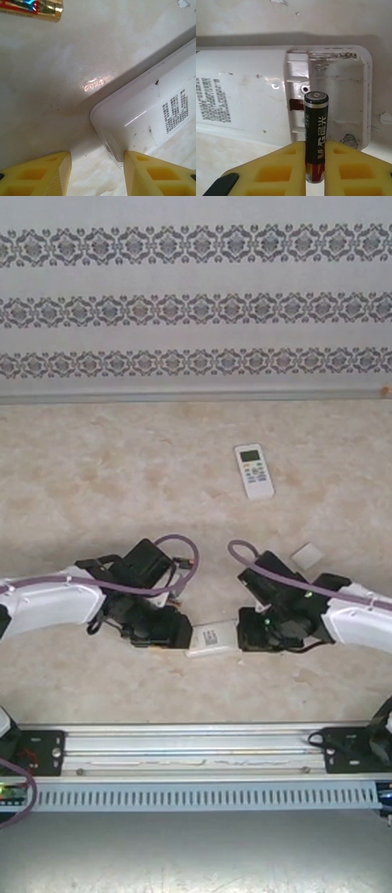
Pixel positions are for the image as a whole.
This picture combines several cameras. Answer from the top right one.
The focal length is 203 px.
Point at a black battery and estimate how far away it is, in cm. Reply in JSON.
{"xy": [316, 124], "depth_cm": 8.4}
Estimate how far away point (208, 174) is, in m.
0.156
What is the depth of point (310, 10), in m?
0.097
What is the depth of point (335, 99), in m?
0.104
